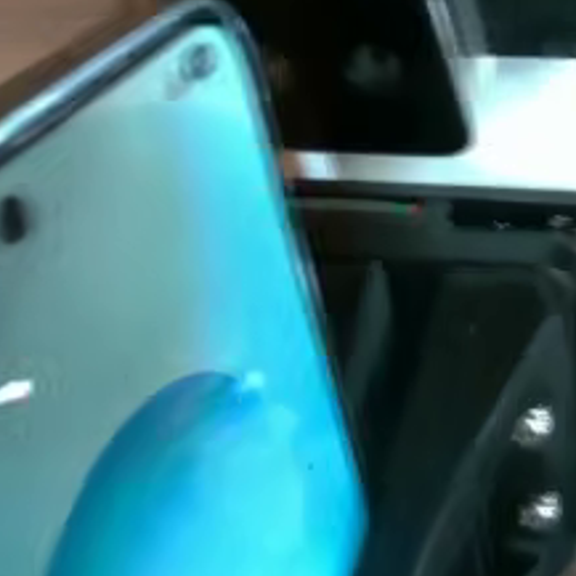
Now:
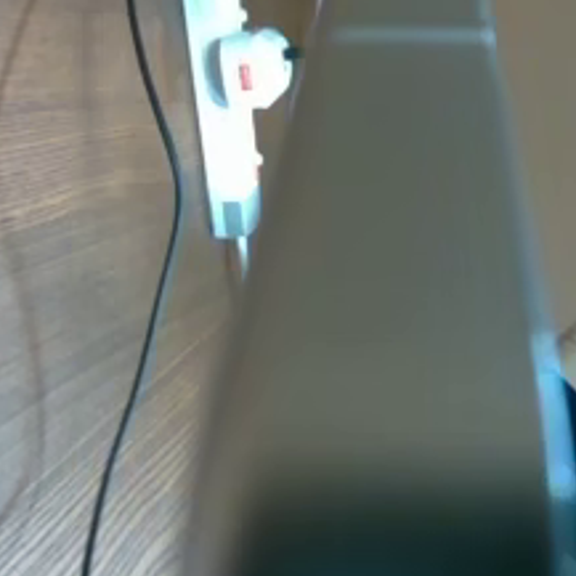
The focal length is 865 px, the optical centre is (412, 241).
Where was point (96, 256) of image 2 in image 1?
hidden
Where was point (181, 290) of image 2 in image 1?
hidden
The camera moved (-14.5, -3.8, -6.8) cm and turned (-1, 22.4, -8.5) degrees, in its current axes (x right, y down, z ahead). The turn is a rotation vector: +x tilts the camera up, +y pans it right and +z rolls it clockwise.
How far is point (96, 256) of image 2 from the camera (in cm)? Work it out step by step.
In image 1: hidden, so can't triangulate
Estimated depth ≈ 45.7 cm
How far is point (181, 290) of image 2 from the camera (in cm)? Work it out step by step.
In image 1: hidden, so can't triangulate
Estimated depth ≈ 56.6 cm
